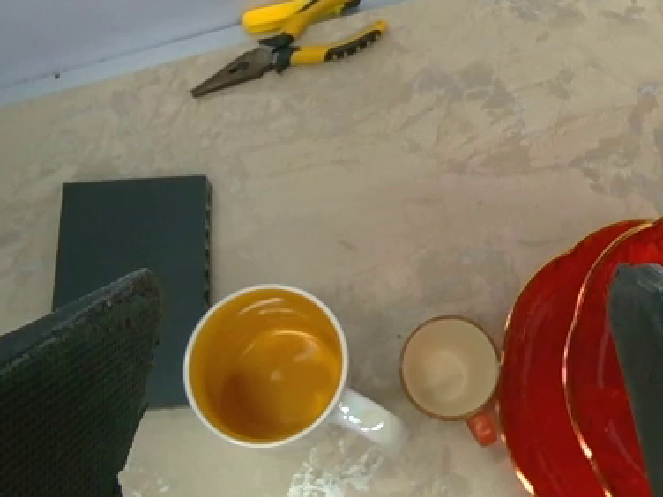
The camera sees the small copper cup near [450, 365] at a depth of 52.2 centimetres.
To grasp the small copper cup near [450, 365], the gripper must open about 6.5 centimetres.
